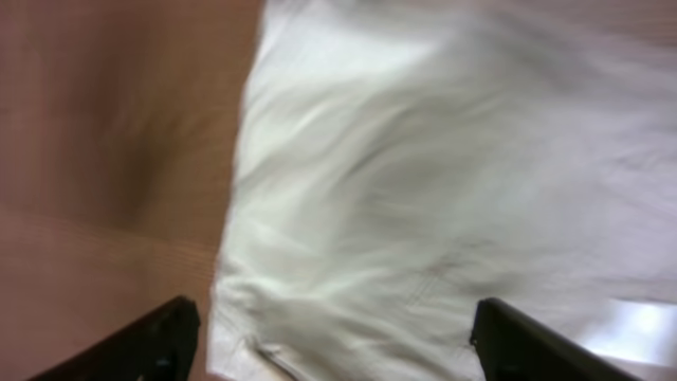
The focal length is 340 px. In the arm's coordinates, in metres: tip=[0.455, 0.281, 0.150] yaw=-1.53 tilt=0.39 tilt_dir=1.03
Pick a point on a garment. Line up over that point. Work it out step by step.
Garment: pixel (457, 153)
Where the gripper would land: (410, 193)
Offset right in the image ~ 0.029 m
Offset up in the image ~ 0.029 m
Image right, in the arm's axes = (cos(yaw), sin(yaw)) = (cos(-1.53), sin(-1.53)) = (0.041, -0.999)
Image up, in the arm's axes = (-sin(yaw), cos(yaw)) = (0.999, 0.041)
Move = offset right * image right + offset up * image up = 0.029 * (0.041, -0.999) + 0.029 * (0.999, 0.041) = (0.030, -0.028) m
New position = tip + move = (0.455, 0.281) + (0.030, -0.028) = (0.485, 0.253) m
Distance to move = sqrt(0.030**2 + (-0.028)**2) = 0.041 m
Lined up already (within 0.02 m)? 0.041 >= 0.02, so no
